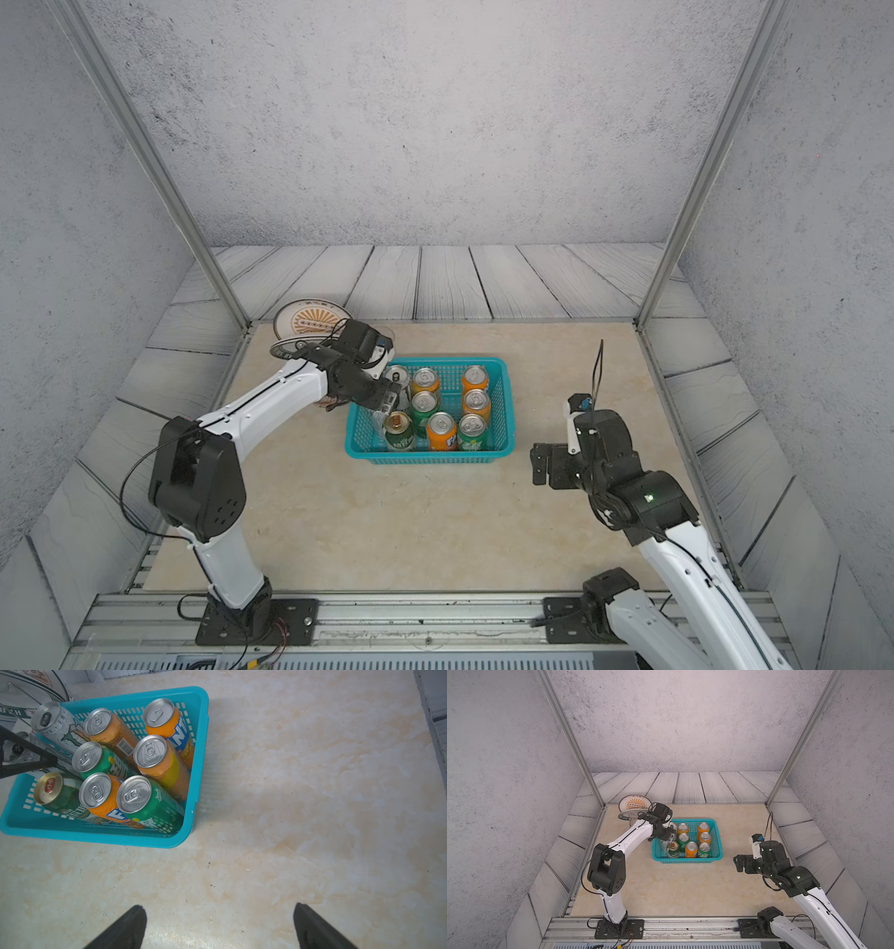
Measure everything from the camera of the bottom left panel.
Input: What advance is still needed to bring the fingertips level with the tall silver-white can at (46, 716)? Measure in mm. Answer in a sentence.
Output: The tall silver-white can at (46, 716) lies ahead of the gripper tips, along the gripper axis, by 227mm.
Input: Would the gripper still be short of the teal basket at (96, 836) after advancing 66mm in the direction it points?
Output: Yes
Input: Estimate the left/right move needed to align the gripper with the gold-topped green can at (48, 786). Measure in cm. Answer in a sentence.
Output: Laterally, the gold-topped green can at (48, 786) lies away from the gripper tips by 28.0cm to the left.
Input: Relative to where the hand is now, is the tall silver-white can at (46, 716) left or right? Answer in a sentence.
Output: To reach the tall silver-white can at (46, 716), the hand has to go left.
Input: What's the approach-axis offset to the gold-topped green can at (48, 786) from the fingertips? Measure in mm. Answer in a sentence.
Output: Counting only the direction the gripper points, the gold-topped green can at (48, 786) is ahead of the jaw tips by 182mm.
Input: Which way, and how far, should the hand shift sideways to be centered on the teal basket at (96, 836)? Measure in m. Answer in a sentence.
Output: The TCP must translate sideways to align with the teal basket at (96, 836), by 0.182m to the left.
